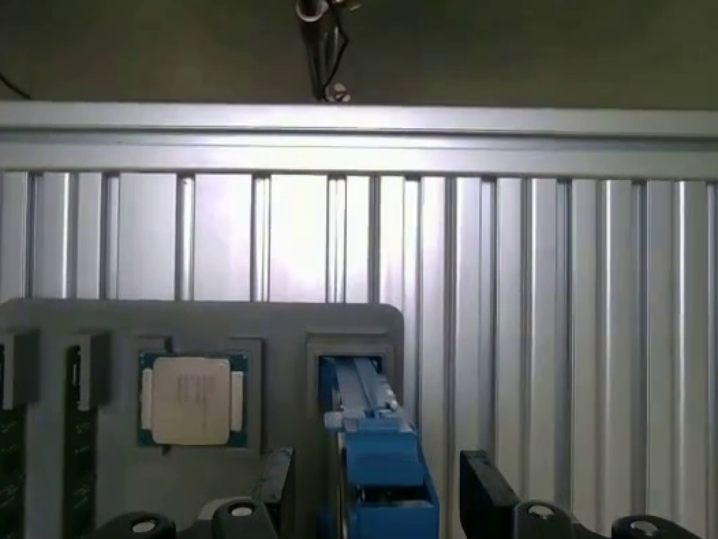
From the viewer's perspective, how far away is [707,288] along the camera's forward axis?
0.954 feet

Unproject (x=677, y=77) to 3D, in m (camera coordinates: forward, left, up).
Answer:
(1.129, -0.665, 0.402)

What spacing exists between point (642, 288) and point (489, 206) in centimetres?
9.2

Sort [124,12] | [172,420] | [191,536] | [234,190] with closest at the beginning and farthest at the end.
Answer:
[191,536] < [172,420] < [234,190] < [124,12]

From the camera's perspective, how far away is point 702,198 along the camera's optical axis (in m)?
0.29

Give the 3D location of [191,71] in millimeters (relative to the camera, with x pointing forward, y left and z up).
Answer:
(1080, 345, 409)

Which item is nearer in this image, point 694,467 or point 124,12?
point 694,467

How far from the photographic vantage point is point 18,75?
1.06 meters

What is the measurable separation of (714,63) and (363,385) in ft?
4.25

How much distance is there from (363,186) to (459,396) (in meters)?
0.12

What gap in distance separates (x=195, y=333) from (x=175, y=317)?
1.3 centimetres

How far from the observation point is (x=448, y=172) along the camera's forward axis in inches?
11.15

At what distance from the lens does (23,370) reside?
246 millimetres

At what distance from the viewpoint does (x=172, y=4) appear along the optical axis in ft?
3.55

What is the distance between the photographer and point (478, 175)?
28.4cm

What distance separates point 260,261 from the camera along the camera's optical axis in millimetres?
277

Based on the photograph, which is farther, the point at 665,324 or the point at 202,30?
the point at 202,30
